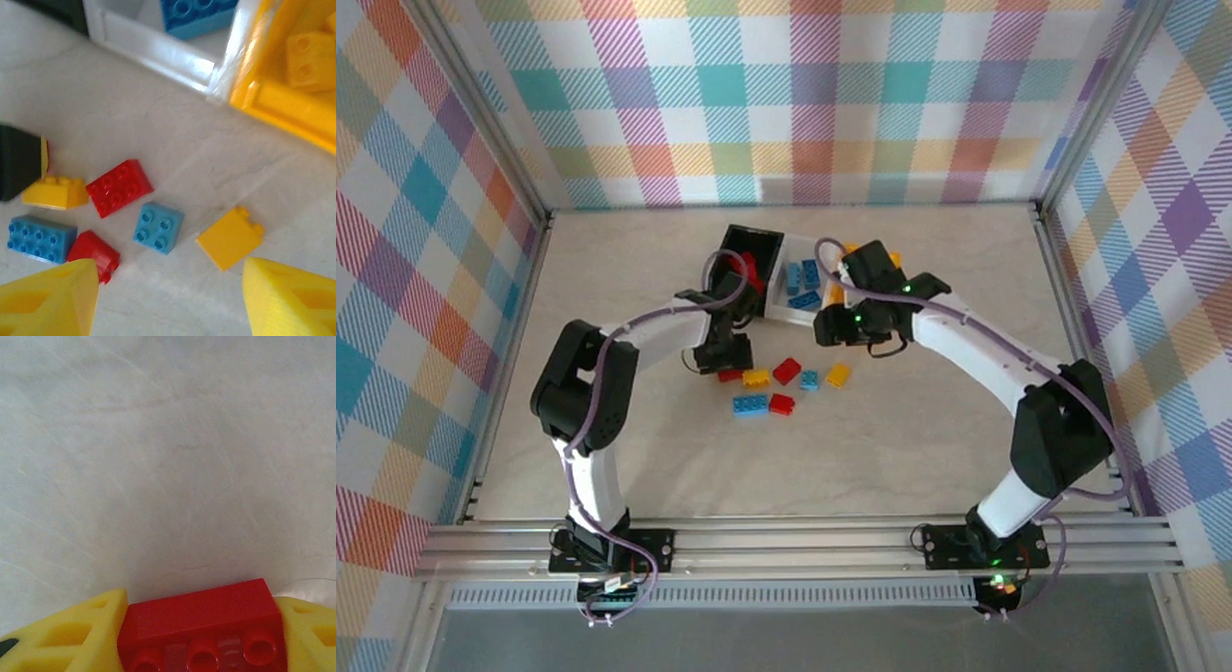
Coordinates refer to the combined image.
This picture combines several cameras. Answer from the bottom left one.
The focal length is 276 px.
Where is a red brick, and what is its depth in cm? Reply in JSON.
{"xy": [199, 626], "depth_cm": 7.5}
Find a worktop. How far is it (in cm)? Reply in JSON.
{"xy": [206, 462], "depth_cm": 8.7}
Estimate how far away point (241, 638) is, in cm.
7.6
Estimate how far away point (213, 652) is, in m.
0.07
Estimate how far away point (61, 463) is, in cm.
8.5
